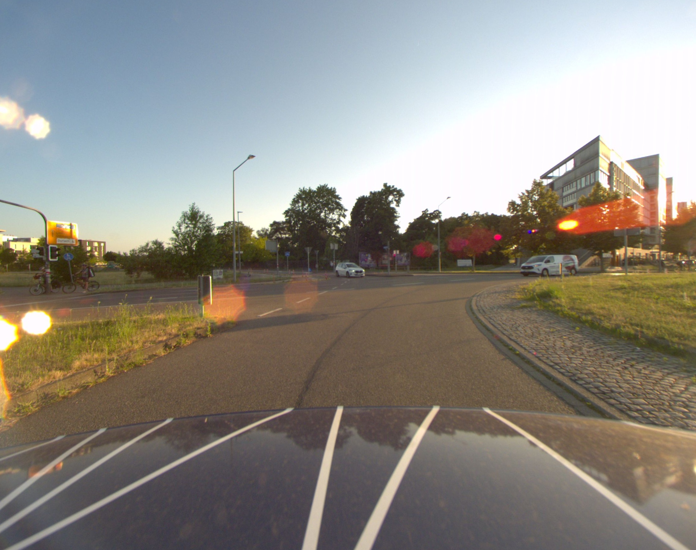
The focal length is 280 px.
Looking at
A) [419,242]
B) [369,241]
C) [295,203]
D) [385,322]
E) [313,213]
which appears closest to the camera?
[385,322]

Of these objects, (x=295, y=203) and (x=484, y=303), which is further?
(x=295, y=203)

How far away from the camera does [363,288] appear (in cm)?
1770

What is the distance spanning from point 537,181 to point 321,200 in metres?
46.0

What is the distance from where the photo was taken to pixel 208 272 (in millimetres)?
30043

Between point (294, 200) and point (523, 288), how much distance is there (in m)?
59.9

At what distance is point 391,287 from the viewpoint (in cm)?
1776

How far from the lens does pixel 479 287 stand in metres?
16.3

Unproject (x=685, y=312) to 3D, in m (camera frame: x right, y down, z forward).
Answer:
(7.84, 0.85, 6.85)

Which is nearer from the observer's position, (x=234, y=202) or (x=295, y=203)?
(x=234, y=202)

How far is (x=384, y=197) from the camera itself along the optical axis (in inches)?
2270

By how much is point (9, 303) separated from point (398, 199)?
46645mm

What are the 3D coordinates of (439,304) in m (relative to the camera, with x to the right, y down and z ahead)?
(3.34, 1.06, 10.56)

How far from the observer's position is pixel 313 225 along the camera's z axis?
2885 inches

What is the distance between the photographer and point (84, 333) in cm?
617

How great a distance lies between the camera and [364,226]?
53681mm

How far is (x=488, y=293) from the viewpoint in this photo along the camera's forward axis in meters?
13.0

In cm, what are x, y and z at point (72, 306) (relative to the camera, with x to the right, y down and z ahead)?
(-1221, 141, 1232)

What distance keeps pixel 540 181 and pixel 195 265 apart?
46906 mm

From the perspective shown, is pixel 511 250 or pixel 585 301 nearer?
pixel 585 301

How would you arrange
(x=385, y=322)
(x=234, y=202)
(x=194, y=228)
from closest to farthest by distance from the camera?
(x=385, y=322) < (x=234, y=202) < (x=194, y=228)

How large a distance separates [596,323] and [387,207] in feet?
161

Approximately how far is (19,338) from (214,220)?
25242 millimetres
